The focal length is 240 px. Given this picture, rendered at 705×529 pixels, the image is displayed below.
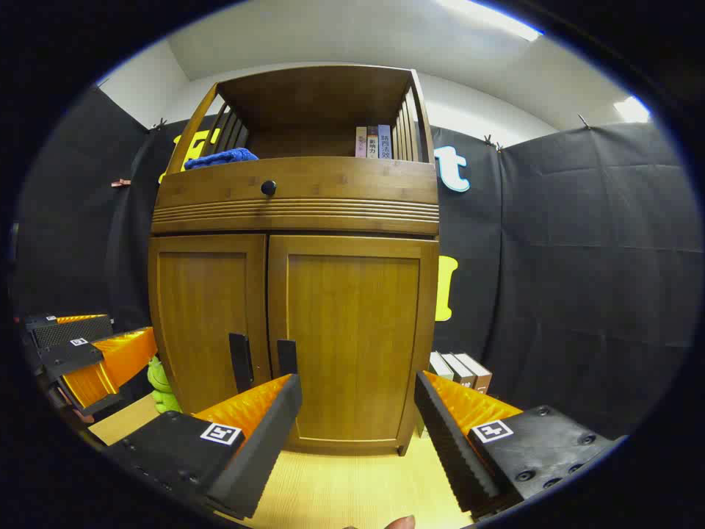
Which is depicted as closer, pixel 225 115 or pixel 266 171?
pixel 266 171

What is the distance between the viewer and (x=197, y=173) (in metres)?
0.368

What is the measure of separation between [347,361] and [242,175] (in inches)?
16.38

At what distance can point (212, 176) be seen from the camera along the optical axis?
0.368 metres

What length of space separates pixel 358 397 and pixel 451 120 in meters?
1.568

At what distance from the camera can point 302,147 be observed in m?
0.758

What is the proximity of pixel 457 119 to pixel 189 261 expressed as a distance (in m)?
1.563

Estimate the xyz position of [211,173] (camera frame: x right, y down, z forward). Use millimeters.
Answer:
(-274, -204, 368)

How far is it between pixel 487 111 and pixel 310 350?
189.2 cm

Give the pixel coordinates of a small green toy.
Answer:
[161,386]

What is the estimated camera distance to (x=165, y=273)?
357 millimetres

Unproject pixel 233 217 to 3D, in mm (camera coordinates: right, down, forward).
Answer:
(-207, -93, 364)

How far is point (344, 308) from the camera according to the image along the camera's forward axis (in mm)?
368

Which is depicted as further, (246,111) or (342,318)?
(246,111)

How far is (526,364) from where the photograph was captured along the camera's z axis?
76.8 centimetres

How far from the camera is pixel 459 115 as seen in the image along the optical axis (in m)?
1.090

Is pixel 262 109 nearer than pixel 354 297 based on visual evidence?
No

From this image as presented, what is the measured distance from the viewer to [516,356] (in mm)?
834
